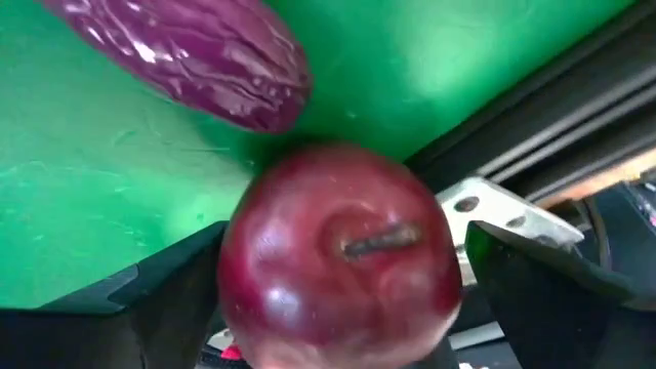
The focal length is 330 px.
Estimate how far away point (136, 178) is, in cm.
10.7
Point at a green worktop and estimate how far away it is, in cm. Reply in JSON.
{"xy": [92, 185], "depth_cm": 10.6}
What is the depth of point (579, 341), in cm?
6.7
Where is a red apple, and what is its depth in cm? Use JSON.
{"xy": [343, 272], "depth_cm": 7.7}
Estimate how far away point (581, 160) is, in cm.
11.9
